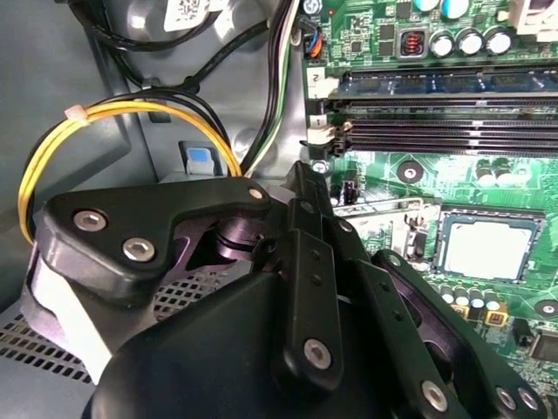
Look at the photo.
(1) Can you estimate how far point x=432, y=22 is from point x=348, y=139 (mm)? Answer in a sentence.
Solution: In the real scene, point x=348, y=139 and point x=432, y=22 are separated by 55 mm, point to point.
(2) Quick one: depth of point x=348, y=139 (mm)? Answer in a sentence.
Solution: The depth of point x=348, y=139 is 158 mm.
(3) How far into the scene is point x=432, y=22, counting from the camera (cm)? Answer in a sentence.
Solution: The depth of point x=432, y=22 is 12.7 cm.
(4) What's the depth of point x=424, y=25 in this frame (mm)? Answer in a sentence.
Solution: The z-distance from the camera to point x=424, y=25 is 128 mm.
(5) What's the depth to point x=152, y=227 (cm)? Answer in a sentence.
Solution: Seen from the camera, point x=152, y=227 lies at a depth of 7.8 cm.
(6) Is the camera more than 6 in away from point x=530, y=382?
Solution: yes
